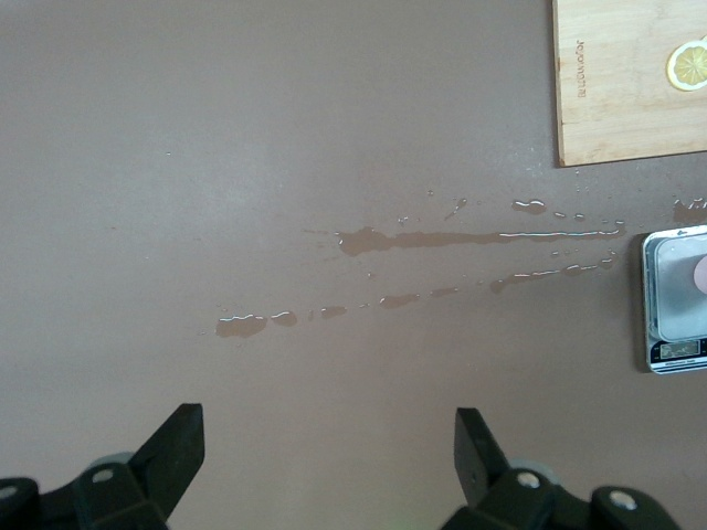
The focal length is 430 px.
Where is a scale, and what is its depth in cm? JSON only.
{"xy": [674, 254], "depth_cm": 55.8}
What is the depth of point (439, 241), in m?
0.60
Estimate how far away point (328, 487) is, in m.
0.66
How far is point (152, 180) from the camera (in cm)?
58.6
